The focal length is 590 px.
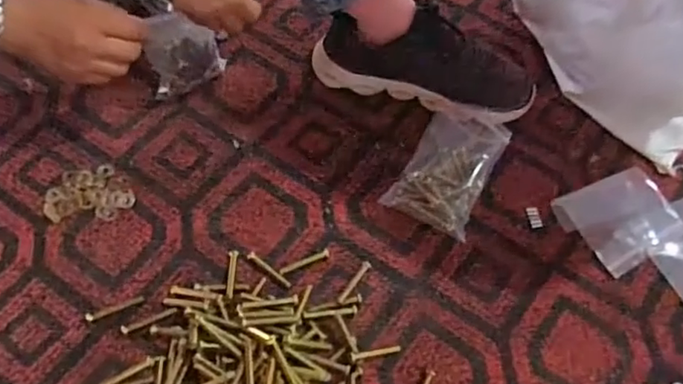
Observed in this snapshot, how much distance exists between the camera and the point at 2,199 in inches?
24.72

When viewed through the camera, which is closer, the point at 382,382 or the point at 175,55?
the point at 382,382

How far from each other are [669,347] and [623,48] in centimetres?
31.0

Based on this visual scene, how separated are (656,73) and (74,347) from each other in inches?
25.77

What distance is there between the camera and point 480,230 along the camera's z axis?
0.632 metres

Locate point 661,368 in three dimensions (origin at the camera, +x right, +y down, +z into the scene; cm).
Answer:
(30.9, 17.1, 57.5)

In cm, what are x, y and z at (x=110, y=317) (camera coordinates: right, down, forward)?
(-22.2, 12.0, 57.1)

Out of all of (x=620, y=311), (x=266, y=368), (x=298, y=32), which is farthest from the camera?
(x=298, y=32)

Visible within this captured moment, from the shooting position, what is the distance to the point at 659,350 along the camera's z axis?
22.92 inches

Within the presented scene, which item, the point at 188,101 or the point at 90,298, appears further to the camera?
the point at 188,101

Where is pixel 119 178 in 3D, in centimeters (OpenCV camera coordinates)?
(-24.2, -1.4, 64.7)

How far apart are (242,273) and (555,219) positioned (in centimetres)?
33.6

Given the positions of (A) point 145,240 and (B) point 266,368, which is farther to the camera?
(A) point 145,240

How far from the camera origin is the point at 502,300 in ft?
1.952

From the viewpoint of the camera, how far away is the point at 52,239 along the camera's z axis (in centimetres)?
61.1

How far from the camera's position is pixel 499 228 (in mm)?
635

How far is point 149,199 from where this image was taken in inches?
25.08

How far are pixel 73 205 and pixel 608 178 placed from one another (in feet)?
1.912

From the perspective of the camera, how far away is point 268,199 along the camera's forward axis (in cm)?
64.4

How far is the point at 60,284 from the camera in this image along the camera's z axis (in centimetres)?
58.9

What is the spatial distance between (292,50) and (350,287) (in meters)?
0.310

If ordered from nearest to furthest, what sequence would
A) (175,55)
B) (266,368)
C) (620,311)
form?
(266,368) < (620,311) < (175,55)

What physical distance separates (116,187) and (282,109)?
203 millimetres
